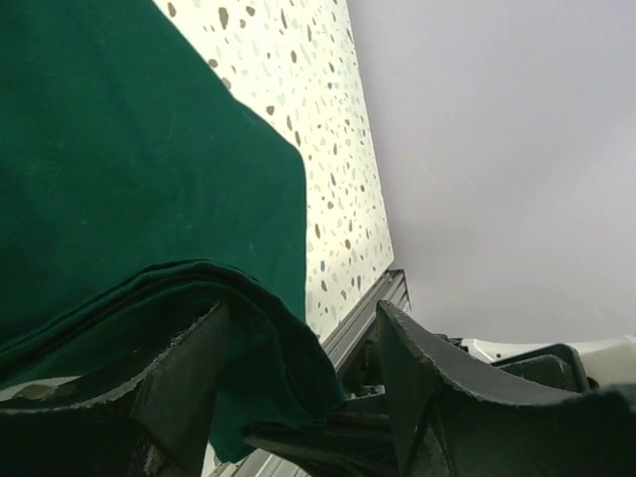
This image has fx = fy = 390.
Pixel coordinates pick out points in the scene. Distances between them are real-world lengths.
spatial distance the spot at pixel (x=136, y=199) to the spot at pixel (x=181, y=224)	3.3 cm
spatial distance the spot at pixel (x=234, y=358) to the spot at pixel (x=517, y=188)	69.5 cm
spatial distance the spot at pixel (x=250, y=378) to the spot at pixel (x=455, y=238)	68.8 cm
